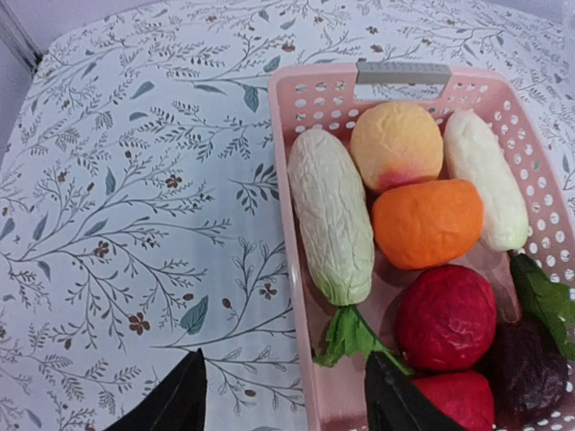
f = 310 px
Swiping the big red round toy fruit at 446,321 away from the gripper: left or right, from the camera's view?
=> right
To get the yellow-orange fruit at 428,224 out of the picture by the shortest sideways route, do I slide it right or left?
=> right
